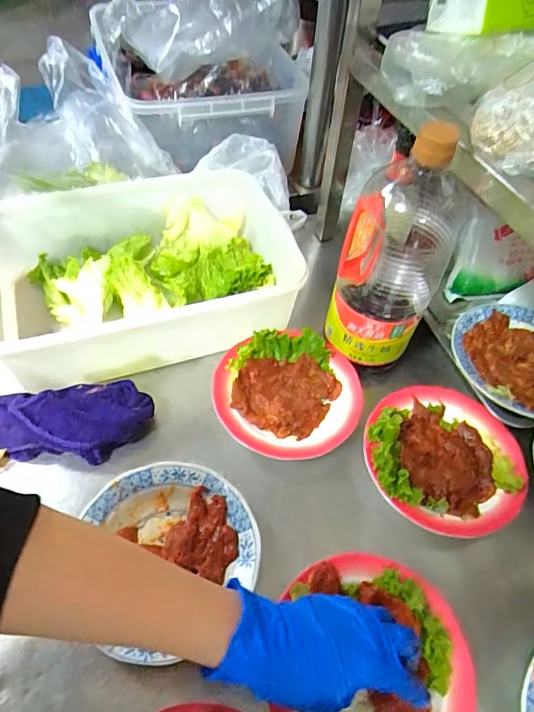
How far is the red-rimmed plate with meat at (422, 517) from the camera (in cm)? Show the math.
Opposite edges: (363, 459), (525, 459)
Real span ~ 17.3 cm
Span in the image = 525 - 363 = 162 px
Focal length ~ 470 px
Depth = focal length * real span / span in the image = 470 * 17.3 / 162 = 50.2 cm
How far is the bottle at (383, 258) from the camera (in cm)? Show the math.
Opposite edges: (441, 120), (358, 365)
Real span ~ 27.3 cm
Span in the image = sqrt((441 - 358)**2 + (365 - 120)**2) = 259 px
Depth = focal length * real span / span in the image = 470 * 27.3 / 259 = 49.5 cm
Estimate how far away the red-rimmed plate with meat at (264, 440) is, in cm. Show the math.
Opposite edges: (211, 398), (364, 398)
Real span ~ 17.5 cm
Span in the image = 364 - 211 = 153 px
Depth = focal length * real span / span in the image = 470 * 17.5 / 153 = 53.8 cm
